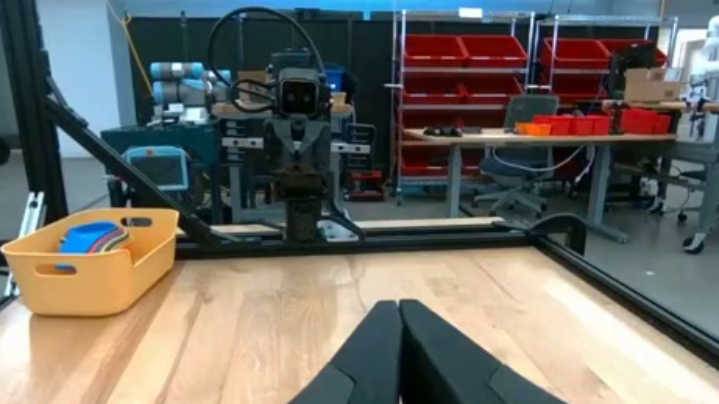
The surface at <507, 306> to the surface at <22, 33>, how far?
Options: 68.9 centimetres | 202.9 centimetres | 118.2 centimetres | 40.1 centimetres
68.9 centimetres
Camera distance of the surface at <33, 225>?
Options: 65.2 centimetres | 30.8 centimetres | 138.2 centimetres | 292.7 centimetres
65.2 centimetres
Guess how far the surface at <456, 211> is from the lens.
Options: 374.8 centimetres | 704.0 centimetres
374.8 centimetres
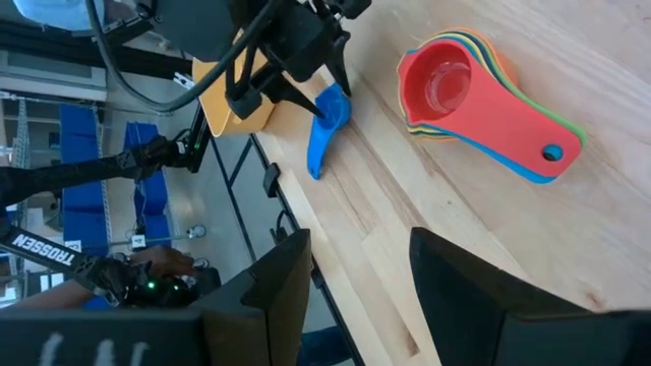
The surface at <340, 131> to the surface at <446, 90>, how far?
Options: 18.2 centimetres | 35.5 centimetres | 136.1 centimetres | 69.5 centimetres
18.2 centimetres
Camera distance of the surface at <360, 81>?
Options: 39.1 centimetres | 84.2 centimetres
39.1 centimetres
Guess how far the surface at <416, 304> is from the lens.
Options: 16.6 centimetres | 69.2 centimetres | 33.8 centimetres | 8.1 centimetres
33.8 centimetres
